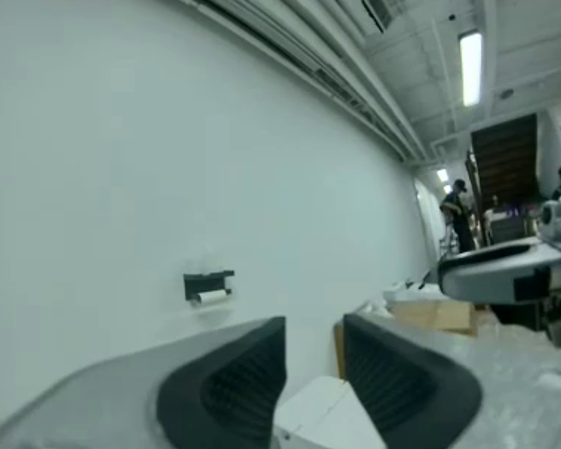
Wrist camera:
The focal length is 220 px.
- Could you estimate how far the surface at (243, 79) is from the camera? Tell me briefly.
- 1.19 m.
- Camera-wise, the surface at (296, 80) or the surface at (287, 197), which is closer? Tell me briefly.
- Should be the surface at (287, 197).
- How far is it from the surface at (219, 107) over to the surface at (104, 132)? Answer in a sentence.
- It's about 0.57 m.
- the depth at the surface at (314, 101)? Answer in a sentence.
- I'd say 1.72 m.
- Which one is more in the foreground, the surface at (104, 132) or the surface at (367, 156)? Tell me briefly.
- The surface at (104, 132), I think.
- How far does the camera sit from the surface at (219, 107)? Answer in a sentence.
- It's roughly 1.05 m from the lens.
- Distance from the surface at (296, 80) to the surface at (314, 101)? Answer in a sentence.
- It's about 0.23 m.
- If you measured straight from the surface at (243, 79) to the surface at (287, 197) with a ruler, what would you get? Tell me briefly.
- ~0.78 m
